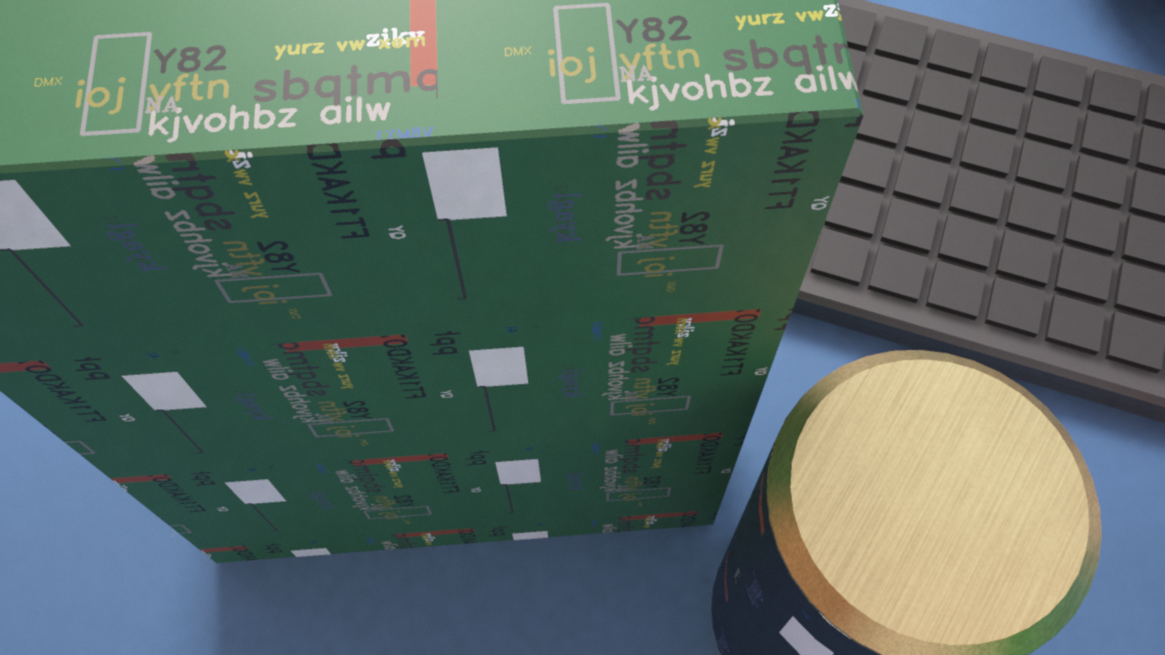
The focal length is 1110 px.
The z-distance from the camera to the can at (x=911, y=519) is 21.6 cm.
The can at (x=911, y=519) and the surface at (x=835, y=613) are 2.4 cm apart.
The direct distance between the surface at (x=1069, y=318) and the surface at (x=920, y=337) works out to 4.6 cm.
